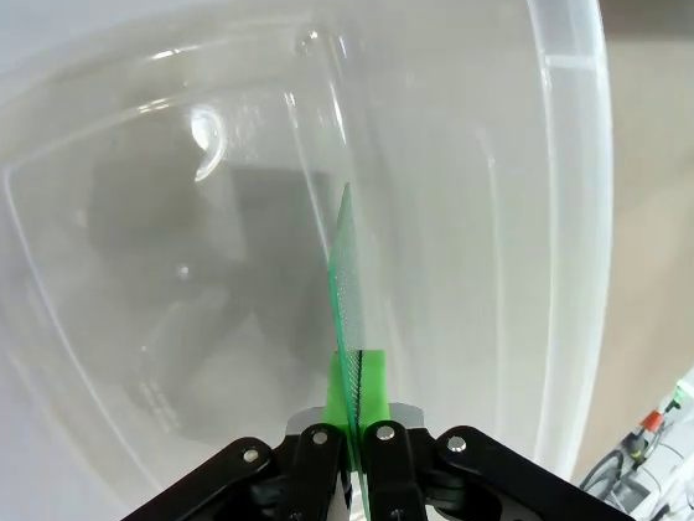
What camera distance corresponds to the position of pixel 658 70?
259 millimetres

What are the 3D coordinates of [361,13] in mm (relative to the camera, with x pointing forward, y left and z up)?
(164, -6, 101)

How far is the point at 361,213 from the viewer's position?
0.19m

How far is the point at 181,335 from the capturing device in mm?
177

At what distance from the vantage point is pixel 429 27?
178 mm

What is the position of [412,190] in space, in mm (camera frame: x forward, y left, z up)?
(201, -30, 32)

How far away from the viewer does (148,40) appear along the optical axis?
0.14 meters

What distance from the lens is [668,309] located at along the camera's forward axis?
378mm

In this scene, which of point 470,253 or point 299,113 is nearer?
point 299,113

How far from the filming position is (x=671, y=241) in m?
0.34

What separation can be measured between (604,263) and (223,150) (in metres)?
0.14

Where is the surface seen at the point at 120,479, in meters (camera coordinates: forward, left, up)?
(0.186, 0.112, -0.109)

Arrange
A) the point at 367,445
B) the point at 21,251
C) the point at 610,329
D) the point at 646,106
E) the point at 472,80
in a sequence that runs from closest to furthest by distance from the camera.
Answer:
the point at 367,445 → the point at 21,251 → the point at 472,80 → the point at 646,106 → the point at 610,329

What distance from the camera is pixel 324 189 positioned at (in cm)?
18.3

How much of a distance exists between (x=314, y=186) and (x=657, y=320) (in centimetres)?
38.5

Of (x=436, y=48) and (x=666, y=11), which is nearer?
(x=436, y=48)

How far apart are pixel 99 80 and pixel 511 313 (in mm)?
244

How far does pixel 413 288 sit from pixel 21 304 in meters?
0.18

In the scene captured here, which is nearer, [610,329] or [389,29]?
[389,29]

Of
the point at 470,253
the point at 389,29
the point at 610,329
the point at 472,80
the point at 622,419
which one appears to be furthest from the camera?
the point at 622,419

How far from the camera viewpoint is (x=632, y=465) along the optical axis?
34.98 inches

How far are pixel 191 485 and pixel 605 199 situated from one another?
131 mm

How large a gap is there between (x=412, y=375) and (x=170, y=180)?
16.0cm
